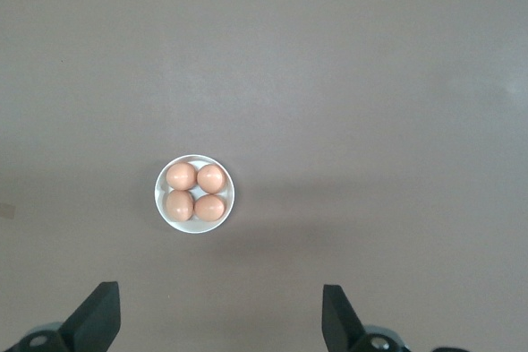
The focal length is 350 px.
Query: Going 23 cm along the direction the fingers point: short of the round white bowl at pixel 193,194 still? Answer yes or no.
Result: yes
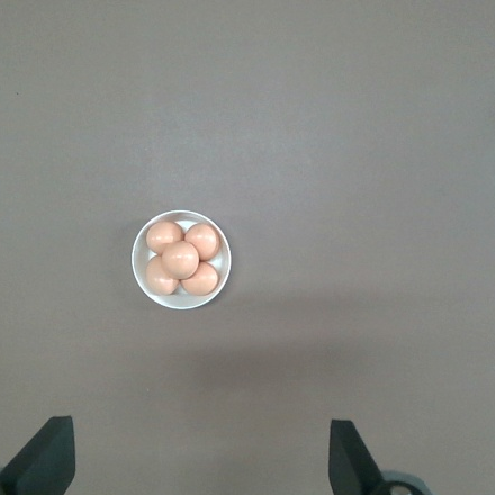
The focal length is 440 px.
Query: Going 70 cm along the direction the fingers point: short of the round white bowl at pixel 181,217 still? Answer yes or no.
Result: no
